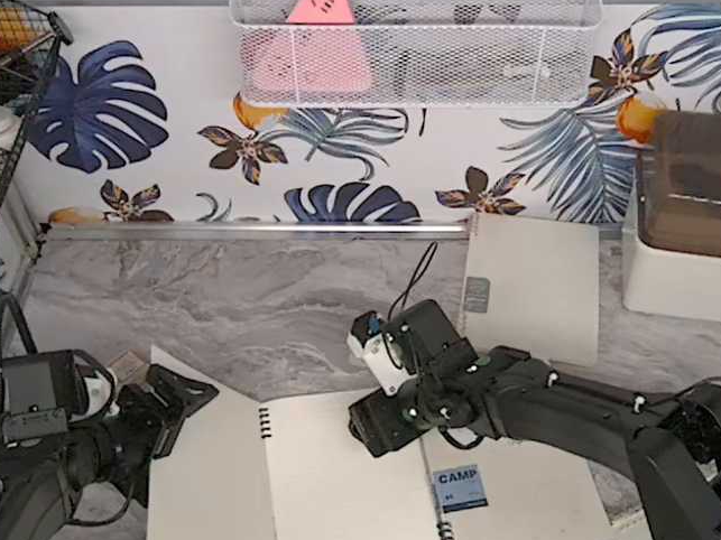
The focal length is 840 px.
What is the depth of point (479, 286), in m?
1.166
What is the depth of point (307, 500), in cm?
95.9
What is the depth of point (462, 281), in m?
1.172
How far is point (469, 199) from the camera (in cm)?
125.3
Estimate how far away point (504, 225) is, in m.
1.261
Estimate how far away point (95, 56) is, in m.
1.048
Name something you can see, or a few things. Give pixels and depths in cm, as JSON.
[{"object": "pink triangle ruler", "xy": [321, 52], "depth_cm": 88.7}]
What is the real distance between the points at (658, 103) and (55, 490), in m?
0.878
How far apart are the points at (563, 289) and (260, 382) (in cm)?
43.5
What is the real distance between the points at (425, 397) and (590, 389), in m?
0.214
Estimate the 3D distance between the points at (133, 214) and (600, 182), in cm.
69.9
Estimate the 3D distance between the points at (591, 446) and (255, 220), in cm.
77.0
